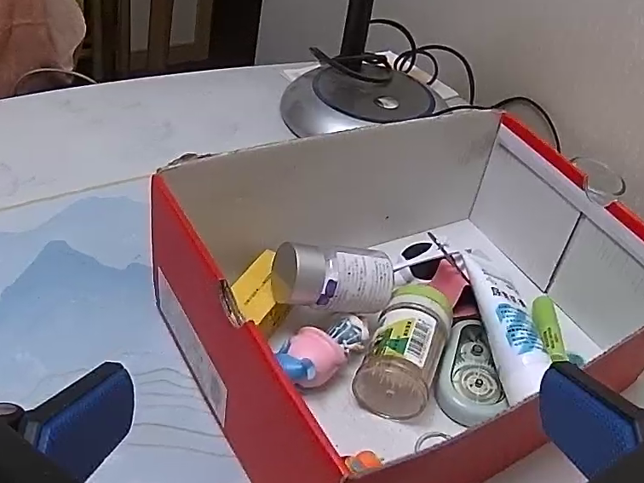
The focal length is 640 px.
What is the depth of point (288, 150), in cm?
40.2
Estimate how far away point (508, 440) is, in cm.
30.2
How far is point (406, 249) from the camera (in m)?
0.500
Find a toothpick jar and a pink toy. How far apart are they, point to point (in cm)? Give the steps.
Toothpick jar: at (405, 347), depth ≈ 36.7 cm
Pink toy: at (307, 352), depth ≈ 37.3 cm
Gap across the image ≈ 5.8 cm
Depth gap = 37.3 - 36.7 = 0.6 cm
Total distance = √(gap across the image² + depth gap²) = √(5.8² + 0.6²) = 5.8 cm
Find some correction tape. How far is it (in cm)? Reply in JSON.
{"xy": [473, 373], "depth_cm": 40.0}
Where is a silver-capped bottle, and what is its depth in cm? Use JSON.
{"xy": [336, 275], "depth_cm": 38.5}
